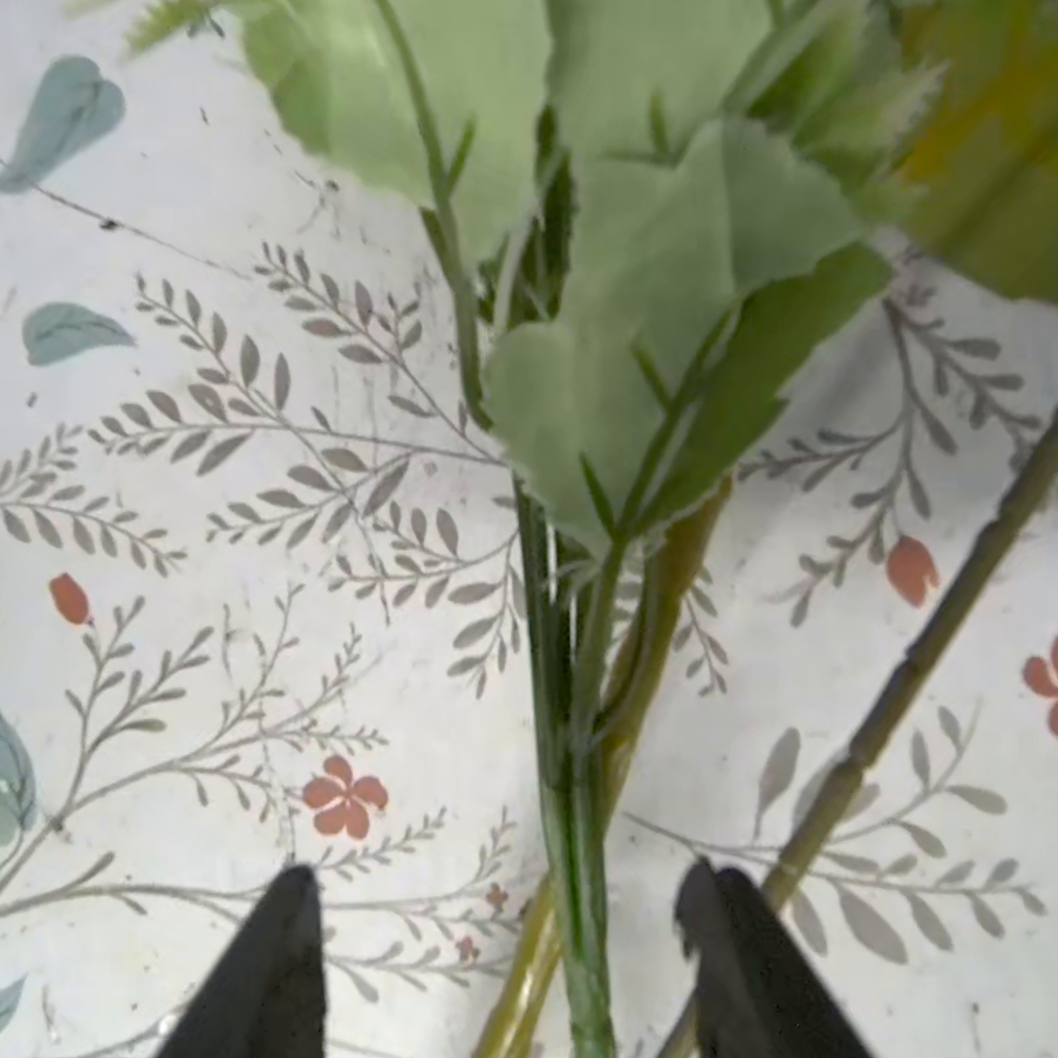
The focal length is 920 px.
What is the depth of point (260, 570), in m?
0.17
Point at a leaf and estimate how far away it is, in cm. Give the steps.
Location: (73, 114)
Endpoints: (43, 181), (95, 66)
Apparent span = sqrt((95 - 43)**2 + (181 - 66)**2) = 126 px
Physical span ~ 2.4 cm
Distance = focal length * physical span / apparent span = 920 * 2.4 / 126 = 17.5 cm
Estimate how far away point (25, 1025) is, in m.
0.17
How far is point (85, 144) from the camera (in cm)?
18.2
